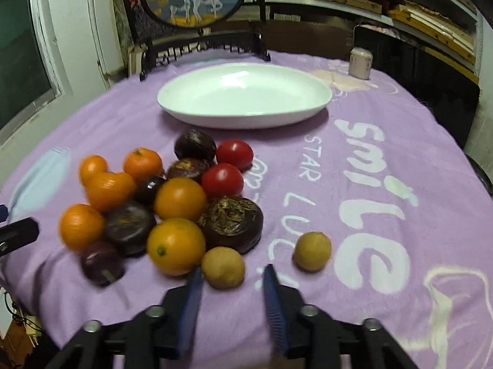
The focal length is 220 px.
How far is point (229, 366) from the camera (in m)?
0.090
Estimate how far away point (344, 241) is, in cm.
14.2
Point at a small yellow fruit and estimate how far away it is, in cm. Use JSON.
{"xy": [223, 268], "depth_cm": 11.5}
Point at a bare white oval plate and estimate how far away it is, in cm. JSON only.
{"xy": [243, 90], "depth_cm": 31.5}
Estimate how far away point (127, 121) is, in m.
0.288
